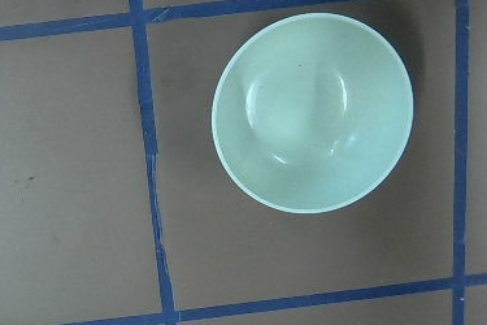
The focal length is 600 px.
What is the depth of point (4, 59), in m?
0.44
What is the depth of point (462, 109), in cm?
46.0
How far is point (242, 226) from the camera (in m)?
0.47
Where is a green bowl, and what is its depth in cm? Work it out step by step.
Position in the image: (312, 103)
Edge pixels: (212, 113), (412, 113)
Apparent span = 412 - 212 = 200 px
True span ≈ 13.5 cm
Distance = focal length * true span / apparent span = 600 * 13.5 / 200 = 40.5 cm
